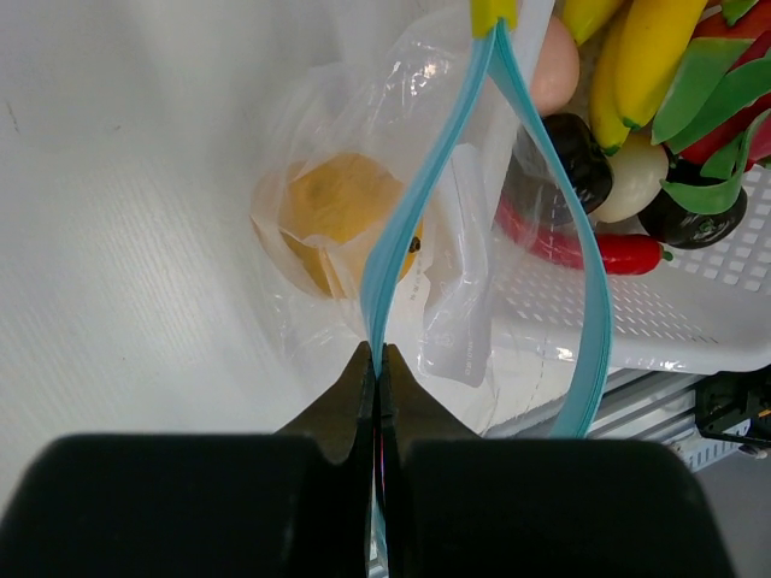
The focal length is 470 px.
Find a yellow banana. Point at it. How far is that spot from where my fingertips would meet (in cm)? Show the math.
Where the fingertips would meet: pixel (381, 354), depth ≈ 14.9 cm
Yellow banana: pixel (659, 27), depth ≈ 23.6 cm
Forward = object depth − fingertip depth = 23.6 − 14.9 = 8.7 cm
Right of the fingertips ≈ 14.0 cm
Down from the fingertips ≈ -15.5 cm
Straight-line distance = √(forward² + right² + down²) = √(8.7² + 14.0² + (-15.5)²) = 22.6 cm
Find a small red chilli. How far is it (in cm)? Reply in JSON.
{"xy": [628, 253], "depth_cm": 33.6}
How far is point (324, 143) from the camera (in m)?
0.285
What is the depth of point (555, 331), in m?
0.258
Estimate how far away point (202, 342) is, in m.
0.304
